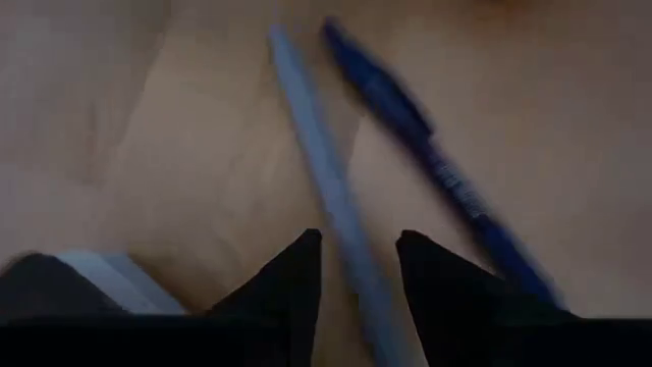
Where's the grey pen near (326, 189) relative to you, gripper frame, all three ways? Answer in a sentence.

My fingers reach the grey pen near (326, 189) once I move 1.1 cm left, 1.5 cm up and 1.2 cm forward.

Give me the fingertip distance to the blue pen near (438, 174). Answer in a sentence.

The gap between the jaw tips and the blue pen near (438, 174) is about 3.9 cm.

